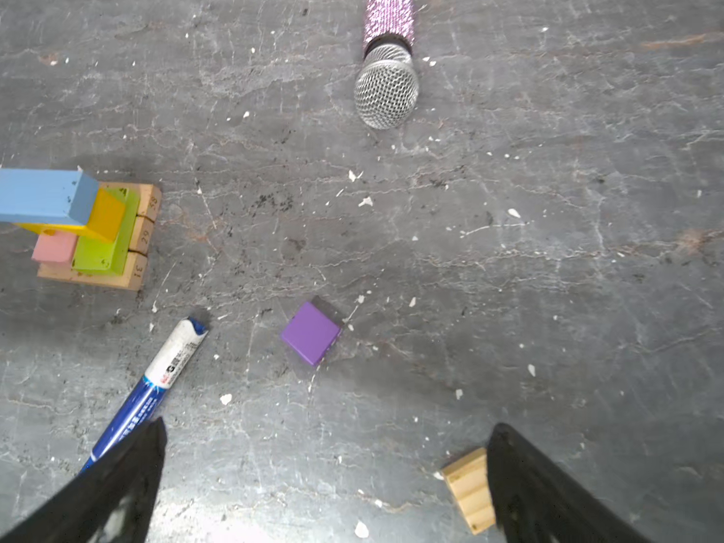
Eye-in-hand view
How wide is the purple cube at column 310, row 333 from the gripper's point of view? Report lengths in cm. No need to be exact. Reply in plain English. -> About 3cm, judging by the image.
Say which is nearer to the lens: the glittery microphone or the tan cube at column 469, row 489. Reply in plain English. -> That would be the tan cube.
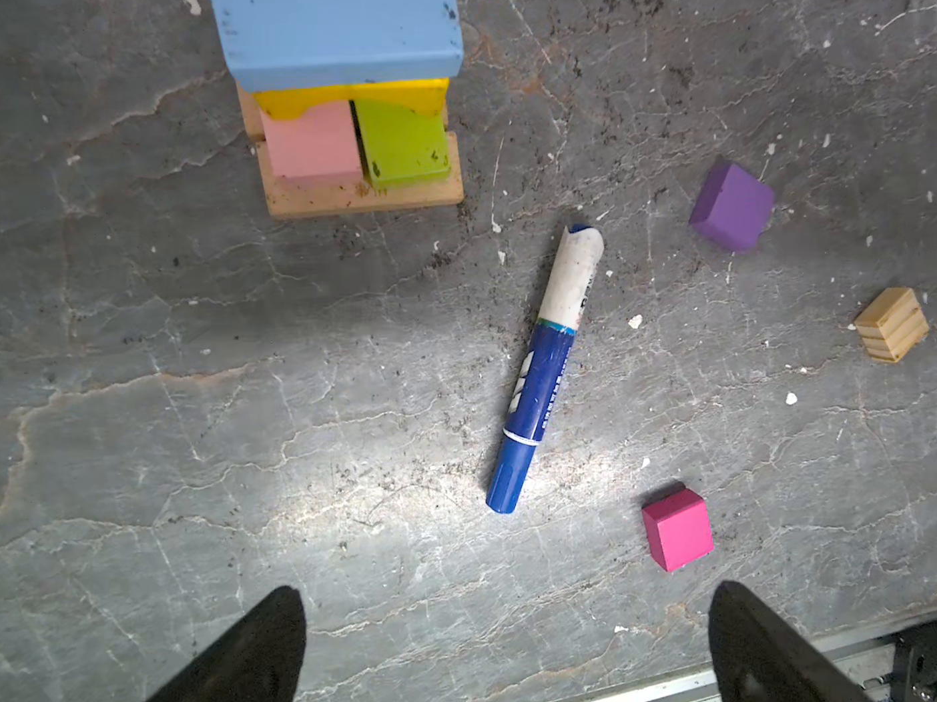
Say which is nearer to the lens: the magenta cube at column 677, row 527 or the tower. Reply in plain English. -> That would be the tower.
